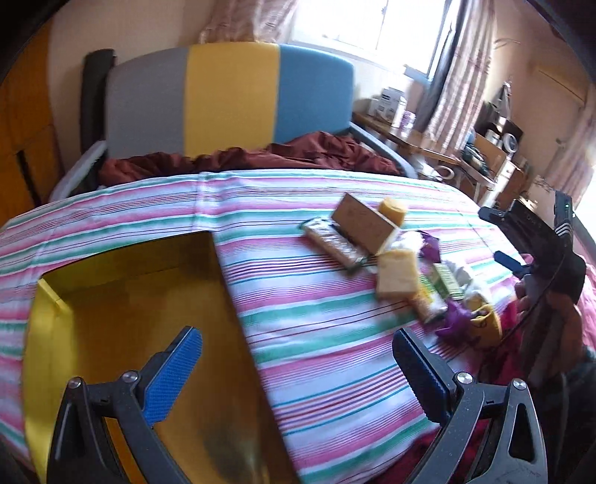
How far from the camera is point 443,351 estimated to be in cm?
24.3

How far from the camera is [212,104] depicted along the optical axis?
2.319 feet

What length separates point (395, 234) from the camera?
1.033ft

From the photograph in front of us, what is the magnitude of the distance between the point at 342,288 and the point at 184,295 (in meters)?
0.20

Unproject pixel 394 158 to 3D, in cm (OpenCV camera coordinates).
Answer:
(37.0, -38.7, 74.8)

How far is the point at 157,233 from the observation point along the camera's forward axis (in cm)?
29.9

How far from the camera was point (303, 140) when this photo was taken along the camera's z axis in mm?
621

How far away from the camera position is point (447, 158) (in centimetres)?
98.1

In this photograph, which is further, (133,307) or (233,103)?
(233,103)

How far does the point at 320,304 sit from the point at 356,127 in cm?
102.2

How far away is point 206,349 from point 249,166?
390 millimetres

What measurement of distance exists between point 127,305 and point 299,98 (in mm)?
970

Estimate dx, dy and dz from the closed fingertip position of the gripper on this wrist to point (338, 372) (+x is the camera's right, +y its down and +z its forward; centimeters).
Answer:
(4.3, 8.1, 8.3)

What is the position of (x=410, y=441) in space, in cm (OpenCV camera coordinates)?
(12.1, 19.1, 16.1)

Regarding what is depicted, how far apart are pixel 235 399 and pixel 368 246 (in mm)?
262

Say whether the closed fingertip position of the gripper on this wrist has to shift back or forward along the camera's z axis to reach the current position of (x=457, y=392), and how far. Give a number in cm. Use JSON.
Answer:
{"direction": "back", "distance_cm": 7.5}

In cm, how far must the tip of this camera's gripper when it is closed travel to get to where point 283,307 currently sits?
12.7

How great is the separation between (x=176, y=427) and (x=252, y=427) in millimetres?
74

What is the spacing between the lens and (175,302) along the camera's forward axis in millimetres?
237

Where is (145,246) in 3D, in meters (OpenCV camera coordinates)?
(-0.175, -0.016, 0.225)

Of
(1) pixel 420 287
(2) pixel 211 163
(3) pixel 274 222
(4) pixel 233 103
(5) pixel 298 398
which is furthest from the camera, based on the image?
(4) pixel 233 103

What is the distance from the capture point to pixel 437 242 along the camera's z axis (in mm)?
366

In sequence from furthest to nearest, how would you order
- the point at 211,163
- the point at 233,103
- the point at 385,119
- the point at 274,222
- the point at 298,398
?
1. the point at 385,119
2. the point at 233,103
3. the point at 211,163
4. the point at 274,222
5. the point at 298,398

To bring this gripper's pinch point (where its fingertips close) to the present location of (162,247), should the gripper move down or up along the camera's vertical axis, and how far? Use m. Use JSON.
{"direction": "up", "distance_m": 0.050}

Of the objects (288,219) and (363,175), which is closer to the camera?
(288,219)

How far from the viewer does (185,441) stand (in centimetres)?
14.3

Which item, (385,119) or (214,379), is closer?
(214,379)
